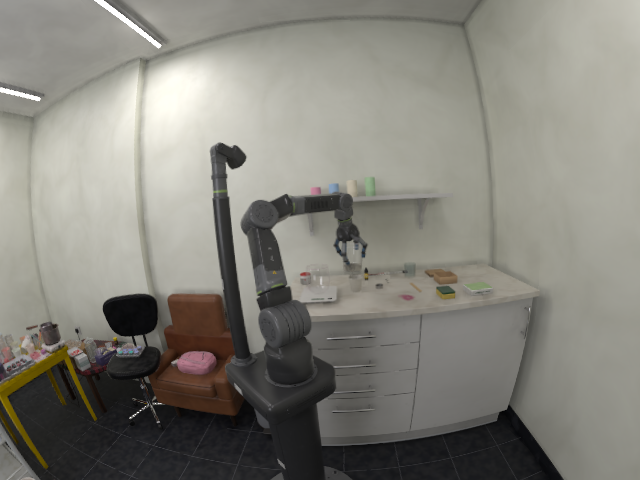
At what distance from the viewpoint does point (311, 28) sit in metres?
1.48

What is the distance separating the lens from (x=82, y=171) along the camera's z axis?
1637 millimetres

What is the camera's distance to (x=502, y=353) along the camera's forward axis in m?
1.10

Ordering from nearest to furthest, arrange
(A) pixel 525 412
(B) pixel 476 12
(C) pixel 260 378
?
(C) pixel 260 378
(A) pixel 525 412
(B) pixel 476 12

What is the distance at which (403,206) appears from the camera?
5.287 ft

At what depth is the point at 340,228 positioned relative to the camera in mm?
1130

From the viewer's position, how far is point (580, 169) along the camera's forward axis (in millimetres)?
763

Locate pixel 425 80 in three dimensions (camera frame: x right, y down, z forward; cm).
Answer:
(66.7, -100.8, 148.8)

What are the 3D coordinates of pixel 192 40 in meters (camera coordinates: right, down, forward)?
(-0.898, -1.405, 1.481)

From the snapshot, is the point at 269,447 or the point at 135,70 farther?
the point at 135,70

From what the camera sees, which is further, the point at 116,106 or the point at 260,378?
the point at 116,106

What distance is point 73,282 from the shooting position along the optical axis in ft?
5.85

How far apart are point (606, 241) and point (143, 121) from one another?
2.69m

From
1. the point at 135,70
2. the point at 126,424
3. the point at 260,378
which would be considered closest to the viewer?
the point at 260,378

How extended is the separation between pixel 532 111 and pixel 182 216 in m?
2.14

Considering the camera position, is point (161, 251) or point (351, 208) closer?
point (351, 208)

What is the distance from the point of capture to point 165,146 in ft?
5.41

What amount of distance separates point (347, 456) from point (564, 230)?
1.57 meters

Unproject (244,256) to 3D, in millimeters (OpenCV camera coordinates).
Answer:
(-474, 104, 1715)

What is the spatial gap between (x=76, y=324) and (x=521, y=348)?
3406 millimetres

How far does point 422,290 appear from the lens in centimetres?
127.3

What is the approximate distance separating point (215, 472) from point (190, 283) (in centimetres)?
122.7

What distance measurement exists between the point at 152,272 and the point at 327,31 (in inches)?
81.07
